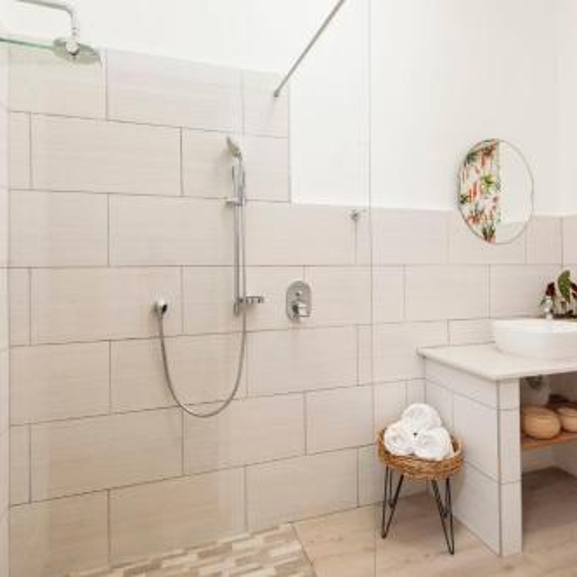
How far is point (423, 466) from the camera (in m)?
1.629
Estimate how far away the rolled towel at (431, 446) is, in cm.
167.7
